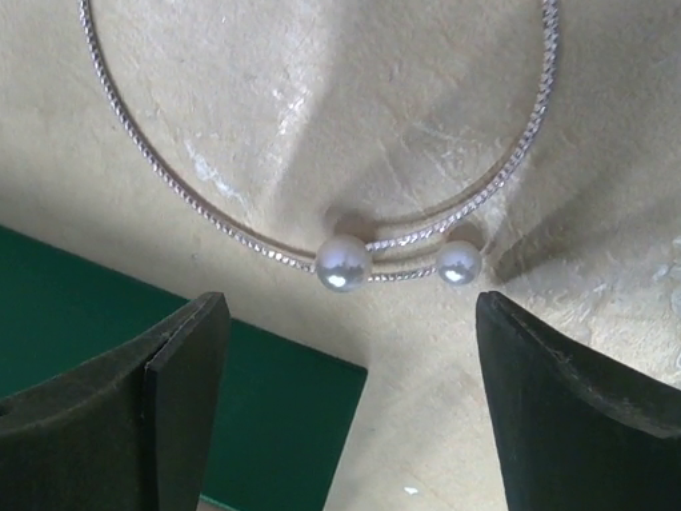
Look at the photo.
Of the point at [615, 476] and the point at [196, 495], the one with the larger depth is the point at [196, 495].
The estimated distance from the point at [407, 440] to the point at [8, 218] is 16.4 cm.
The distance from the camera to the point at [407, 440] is 22.0 cm.
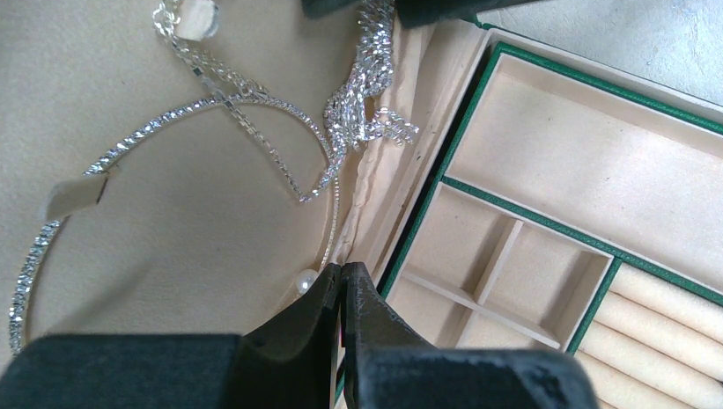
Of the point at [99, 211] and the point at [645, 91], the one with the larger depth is the point at [645, 91].
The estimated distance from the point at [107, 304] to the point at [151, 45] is 6.6 cm.
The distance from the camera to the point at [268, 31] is 10.7 cm.
